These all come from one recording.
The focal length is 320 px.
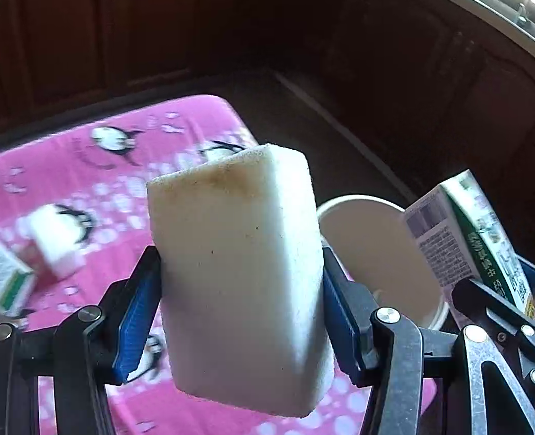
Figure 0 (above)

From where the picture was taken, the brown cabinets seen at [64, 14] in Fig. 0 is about 70.8 cm away.
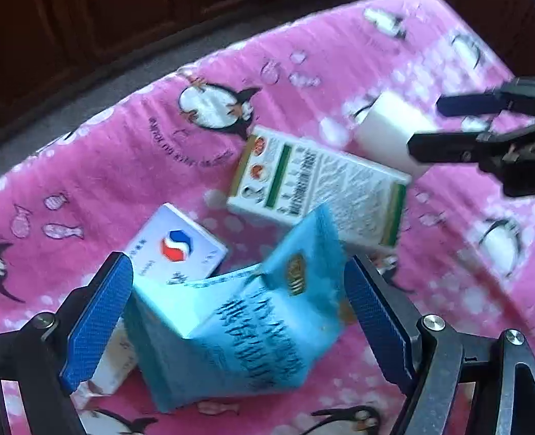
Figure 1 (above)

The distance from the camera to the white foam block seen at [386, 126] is 19.3 cm.
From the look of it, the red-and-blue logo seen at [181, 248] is 17.0 cm from the camera.
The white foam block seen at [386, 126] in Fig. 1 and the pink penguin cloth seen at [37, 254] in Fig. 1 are 23.7 cm apart.
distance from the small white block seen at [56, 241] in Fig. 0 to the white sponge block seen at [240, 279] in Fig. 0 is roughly 22.1 cm
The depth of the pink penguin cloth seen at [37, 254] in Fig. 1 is 15.5 cm.
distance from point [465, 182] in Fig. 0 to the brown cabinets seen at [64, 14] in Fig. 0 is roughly 114.1 cm
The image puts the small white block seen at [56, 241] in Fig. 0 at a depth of 22.9 cm.
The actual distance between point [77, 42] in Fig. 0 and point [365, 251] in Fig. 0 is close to 109.7 cm.
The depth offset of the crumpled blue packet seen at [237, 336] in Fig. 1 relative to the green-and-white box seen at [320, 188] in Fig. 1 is -5.6 cm.
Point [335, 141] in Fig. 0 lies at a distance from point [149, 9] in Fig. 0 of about 93.2 cm.
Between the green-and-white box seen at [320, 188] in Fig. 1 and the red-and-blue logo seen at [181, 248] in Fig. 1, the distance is 8.5 cm.
